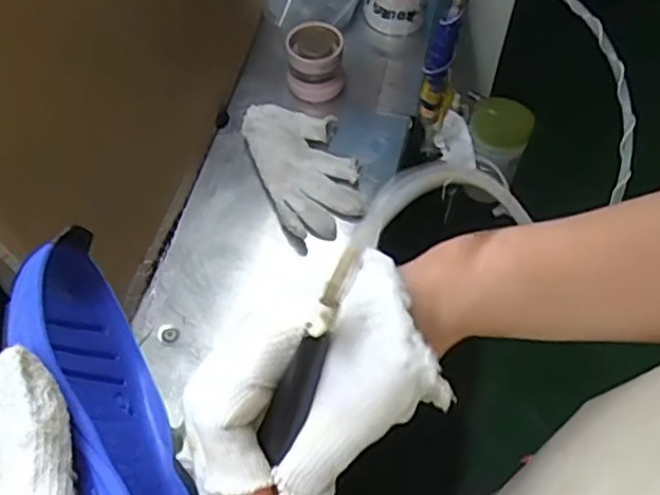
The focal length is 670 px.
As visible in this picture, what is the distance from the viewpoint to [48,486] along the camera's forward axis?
0.834 feet

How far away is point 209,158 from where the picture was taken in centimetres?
75.6

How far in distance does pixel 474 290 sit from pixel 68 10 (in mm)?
688

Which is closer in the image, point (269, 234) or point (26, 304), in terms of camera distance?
point (26, 304)

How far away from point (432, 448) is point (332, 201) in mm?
511

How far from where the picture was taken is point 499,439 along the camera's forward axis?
1020mm

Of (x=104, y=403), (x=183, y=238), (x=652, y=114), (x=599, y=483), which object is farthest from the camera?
(x=652, y=114)

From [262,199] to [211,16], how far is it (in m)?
0.26

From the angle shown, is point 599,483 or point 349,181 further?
point 349,181

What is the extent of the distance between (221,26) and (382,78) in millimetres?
211

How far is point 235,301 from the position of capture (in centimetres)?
66.6

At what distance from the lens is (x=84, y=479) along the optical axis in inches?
10.78

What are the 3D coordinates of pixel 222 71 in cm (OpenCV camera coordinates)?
(-14.0, -22.9, 87.0)

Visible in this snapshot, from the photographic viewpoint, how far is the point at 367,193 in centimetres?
72.3

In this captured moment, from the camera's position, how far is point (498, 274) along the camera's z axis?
27.8 cm

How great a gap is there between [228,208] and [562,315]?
1.545 feet

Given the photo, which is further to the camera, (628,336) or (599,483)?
(628,336)

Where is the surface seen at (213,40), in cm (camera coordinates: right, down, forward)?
(-14.7, -26.0, 84.2)

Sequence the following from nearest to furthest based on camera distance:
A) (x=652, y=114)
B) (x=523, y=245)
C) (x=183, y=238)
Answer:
(x=523, y=245) < (x=183, y=238) < (x=652, y=114)

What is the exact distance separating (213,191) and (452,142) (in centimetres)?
31.5

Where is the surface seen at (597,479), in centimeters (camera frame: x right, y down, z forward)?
(9.8, 8.6, 24.7)

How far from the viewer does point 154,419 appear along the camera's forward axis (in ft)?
1.12

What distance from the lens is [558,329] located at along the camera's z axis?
310 millimetres
